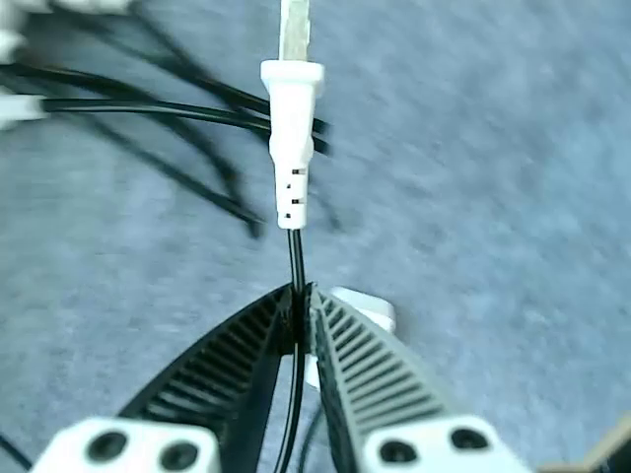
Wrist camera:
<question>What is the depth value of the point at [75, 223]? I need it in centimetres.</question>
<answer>23.0</answer>
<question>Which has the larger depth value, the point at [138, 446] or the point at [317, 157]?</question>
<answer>point at [317, 157]</answer>
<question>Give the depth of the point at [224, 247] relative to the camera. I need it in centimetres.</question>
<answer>22.7</answer>
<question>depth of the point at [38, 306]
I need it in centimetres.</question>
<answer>24.7</answer>
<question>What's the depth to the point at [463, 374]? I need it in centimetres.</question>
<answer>23.6</answer>
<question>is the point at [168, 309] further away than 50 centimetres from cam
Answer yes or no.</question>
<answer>No</answer>
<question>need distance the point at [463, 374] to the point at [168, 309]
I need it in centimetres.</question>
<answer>16.2</answer>
